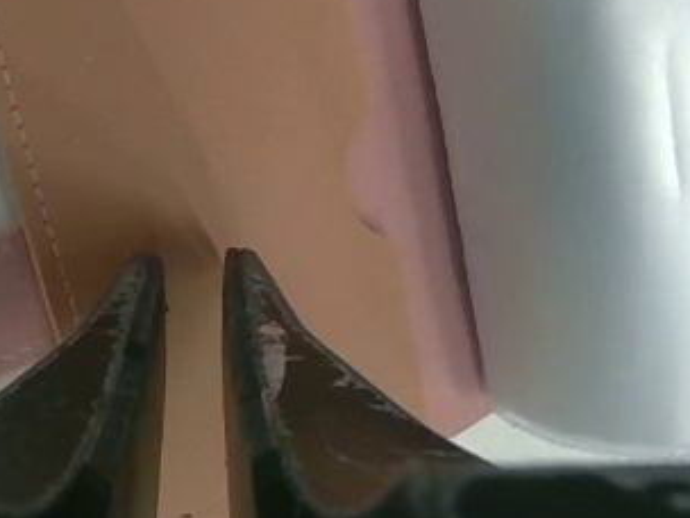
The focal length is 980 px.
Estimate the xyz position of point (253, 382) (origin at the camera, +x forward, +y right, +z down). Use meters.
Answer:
(0.095, -0.009, 0.012)

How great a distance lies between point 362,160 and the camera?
0.539ft

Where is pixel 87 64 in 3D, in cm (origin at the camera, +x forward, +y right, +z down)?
(13.8, -3.8, -2.8)

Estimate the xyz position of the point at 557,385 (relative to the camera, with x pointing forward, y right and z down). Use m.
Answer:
(0.166, 0.033, 0.020)

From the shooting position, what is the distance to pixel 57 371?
0.095 metres

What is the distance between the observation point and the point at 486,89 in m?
0.151

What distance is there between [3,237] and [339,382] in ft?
0.223

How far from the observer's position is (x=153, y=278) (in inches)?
5.02

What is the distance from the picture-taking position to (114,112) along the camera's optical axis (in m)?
0.142

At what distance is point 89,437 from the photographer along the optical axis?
0.079 m

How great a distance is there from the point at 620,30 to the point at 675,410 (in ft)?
0.192

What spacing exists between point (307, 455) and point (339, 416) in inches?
0.41

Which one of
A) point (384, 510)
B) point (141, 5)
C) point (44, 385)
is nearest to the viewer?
point (384, 510)

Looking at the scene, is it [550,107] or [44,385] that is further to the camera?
[550,107]

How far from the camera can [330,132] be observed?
16.0 centimetres

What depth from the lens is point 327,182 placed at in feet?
0.533

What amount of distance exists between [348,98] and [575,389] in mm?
58

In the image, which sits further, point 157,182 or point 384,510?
point 157,182

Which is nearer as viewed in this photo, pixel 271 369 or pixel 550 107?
pixel 271 369

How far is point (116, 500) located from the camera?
0.063 m

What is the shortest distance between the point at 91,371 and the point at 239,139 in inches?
2.58

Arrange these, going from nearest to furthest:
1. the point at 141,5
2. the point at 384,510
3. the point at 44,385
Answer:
1. the point at 384,510
2. the point at 44,385
3. the point at 141,5
